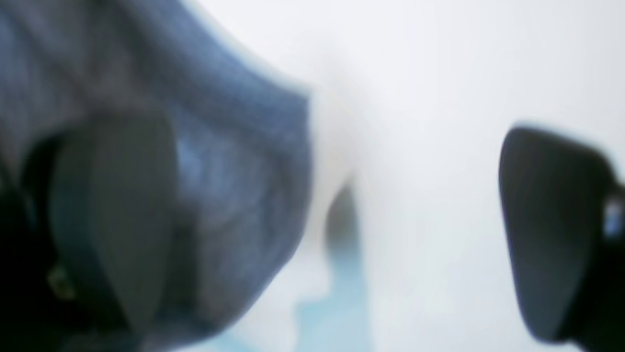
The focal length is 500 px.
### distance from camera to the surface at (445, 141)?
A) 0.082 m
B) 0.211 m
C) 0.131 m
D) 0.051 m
B

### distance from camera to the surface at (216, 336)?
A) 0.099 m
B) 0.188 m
B

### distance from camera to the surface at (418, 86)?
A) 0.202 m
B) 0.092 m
A

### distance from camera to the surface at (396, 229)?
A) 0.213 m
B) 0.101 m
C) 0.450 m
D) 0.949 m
A

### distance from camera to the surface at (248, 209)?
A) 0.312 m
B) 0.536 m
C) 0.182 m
C

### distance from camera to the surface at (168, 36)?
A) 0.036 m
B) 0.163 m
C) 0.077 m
B

